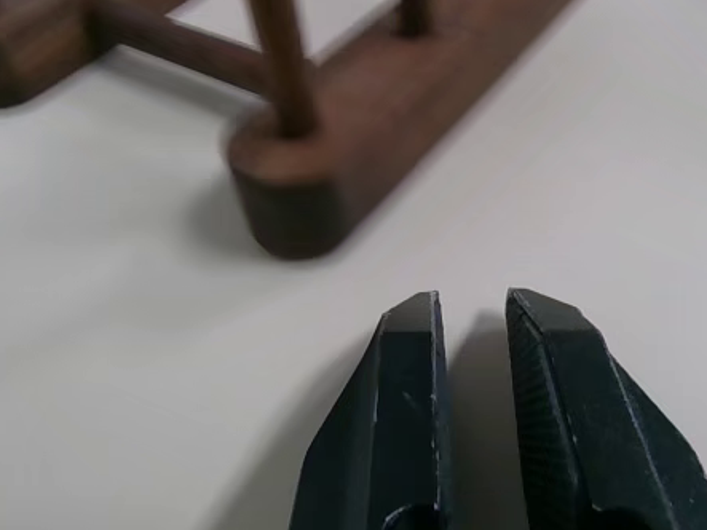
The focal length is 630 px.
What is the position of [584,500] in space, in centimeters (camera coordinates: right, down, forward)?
(2.2, 2.2, 5.8)

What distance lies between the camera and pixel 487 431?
3.42 inches

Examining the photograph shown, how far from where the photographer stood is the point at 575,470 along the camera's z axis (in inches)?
2.36

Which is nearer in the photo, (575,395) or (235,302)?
(575,395)

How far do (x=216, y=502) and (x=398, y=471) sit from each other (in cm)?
4.0

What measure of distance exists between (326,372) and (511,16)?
8.7cm

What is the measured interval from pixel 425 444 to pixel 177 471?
4.6 cm

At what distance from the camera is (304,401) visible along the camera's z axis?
9.7cm

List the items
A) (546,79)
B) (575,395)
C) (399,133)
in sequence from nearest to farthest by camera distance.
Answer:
(575,395), (399,133), (546,79)

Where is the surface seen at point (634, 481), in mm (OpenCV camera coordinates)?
(27, 21, 59)

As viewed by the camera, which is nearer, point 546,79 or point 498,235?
point 498,235

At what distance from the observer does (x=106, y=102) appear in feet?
0.51

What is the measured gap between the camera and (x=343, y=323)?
10.6 cm

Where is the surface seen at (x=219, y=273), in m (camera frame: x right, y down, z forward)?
(-0.024, 0.002, 0.115)

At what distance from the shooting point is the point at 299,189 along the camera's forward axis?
3.92 inches

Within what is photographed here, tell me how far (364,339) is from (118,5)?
0.10m

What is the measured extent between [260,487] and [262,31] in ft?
0.21

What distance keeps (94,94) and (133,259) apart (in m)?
0.06

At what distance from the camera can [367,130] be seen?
105 mm

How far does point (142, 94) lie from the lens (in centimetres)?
15.5

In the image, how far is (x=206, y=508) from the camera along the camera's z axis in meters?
0.09

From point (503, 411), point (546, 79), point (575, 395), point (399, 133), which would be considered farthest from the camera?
point (546, 79)

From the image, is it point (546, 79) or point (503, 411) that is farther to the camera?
point (546, 79)
